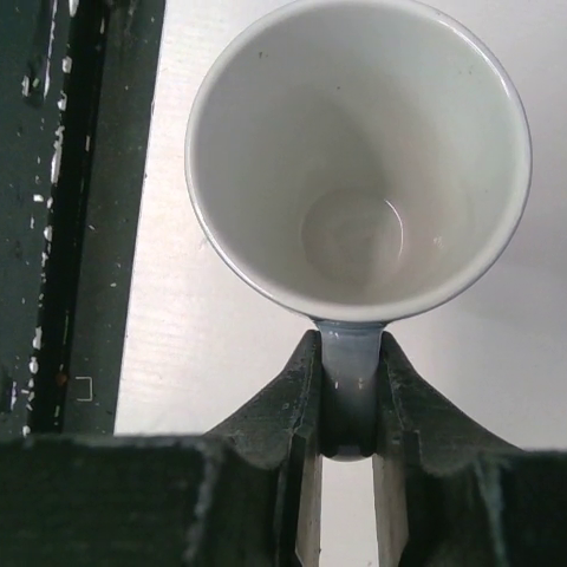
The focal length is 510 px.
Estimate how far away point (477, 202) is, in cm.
11.2
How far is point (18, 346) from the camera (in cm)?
24.8
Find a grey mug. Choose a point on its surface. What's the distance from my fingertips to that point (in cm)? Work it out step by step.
Where the fingertips would meet: at (351, 341), depth ≈ 14.9 cm
Grey mug: at (358, 160), depth ≈ 14.0 cm
Forward = object depth - fingertip depth = 14.0 - 14.9 = -0.9 cm
Right of the fingertips ≈ 0.2 cm
Down from the fingertips ≈ -5.1 cm
Distance = √(forward² + right² + down²) = √((-0.9)² + 0.2² + (-5.1)²) = 5.2 cm
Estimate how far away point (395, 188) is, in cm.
14.6
